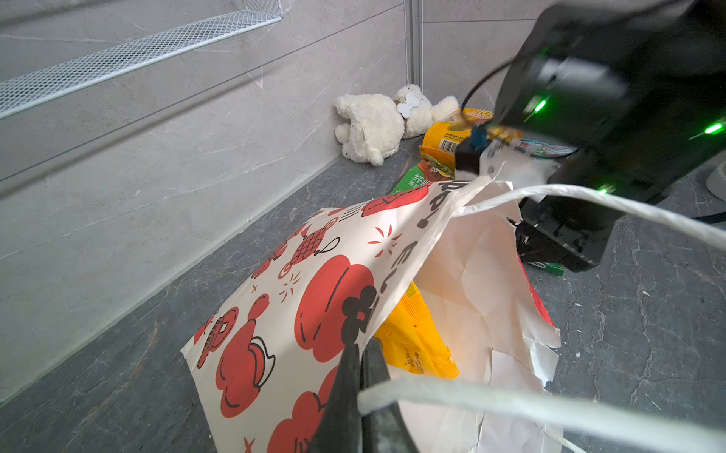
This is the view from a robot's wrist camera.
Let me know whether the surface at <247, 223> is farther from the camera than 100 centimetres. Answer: nope
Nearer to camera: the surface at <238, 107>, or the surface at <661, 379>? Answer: Between the surface at <238, 107> and the surface at <661, 379>, the one more in the foreground is the surface at <661, 379>.
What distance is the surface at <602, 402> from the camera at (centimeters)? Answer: Looking through the camera, the surface at <602, 402> is about 24.6 centimetres away.
